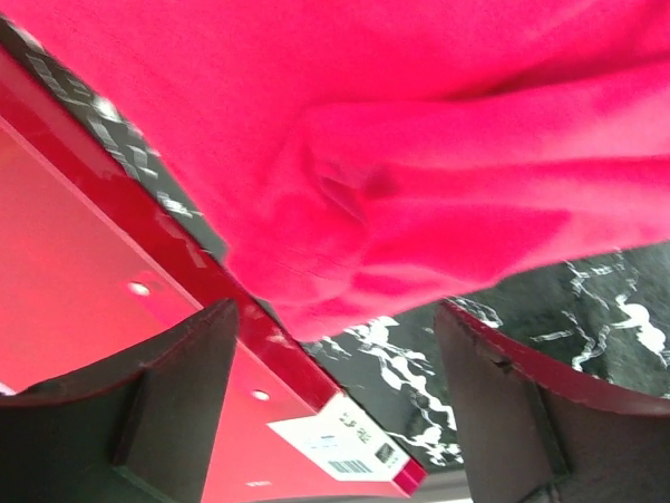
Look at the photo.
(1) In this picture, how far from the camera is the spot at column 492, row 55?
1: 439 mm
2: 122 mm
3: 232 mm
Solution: 2: 122 mm
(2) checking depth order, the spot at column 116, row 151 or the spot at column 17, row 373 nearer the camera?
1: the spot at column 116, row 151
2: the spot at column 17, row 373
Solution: 1: the spot at column 116, row 151
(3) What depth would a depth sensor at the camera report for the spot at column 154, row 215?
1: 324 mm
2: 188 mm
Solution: 2: 188 mm
